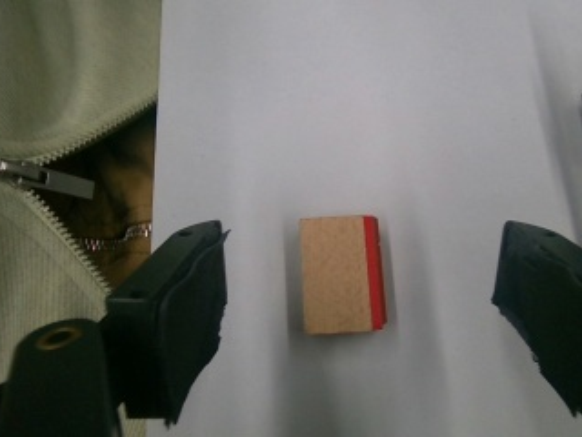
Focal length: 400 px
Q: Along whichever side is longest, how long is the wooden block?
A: That's around 3.5 centimetres.
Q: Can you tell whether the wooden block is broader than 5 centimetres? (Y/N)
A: N
